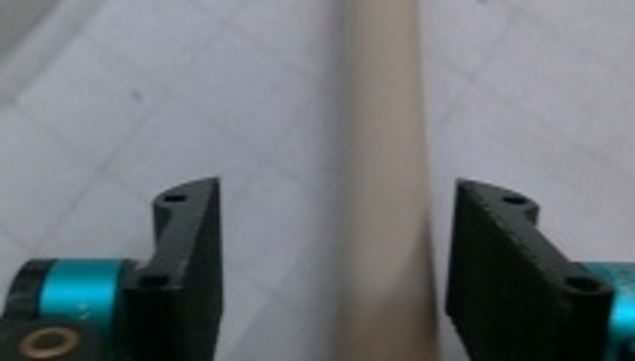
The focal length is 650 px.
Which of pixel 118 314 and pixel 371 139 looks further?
pixel 371 139

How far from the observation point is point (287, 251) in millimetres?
119

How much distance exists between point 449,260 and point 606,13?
0.08 meters

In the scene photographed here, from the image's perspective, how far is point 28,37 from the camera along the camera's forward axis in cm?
12.8

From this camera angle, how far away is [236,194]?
0.398 feet

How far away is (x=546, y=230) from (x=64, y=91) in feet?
0.32

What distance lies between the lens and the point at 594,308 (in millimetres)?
70

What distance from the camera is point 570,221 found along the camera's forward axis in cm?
12.7

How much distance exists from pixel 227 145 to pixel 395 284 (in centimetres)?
4.4

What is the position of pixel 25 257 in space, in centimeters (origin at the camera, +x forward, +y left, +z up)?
(11.3, 5.2, -1.4)

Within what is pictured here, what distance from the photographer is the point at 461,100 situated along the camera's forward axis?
0.13 m

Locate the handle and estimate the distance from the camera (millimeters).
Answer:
(383, 218), 113 millimeters

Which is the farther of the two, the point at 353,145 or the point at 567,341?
the point at 353,145

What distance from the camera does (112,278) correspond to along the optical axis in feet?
0.25

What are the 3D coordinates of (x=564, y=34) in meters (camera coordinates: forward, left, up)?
(0.142, -0.052, 0.031)

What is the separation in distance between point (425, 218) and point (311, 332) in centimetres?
2.8

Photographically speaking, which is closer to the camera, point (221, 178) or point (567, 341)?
point (567, 341)

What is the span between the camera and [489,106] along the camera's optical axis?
0.13 meters
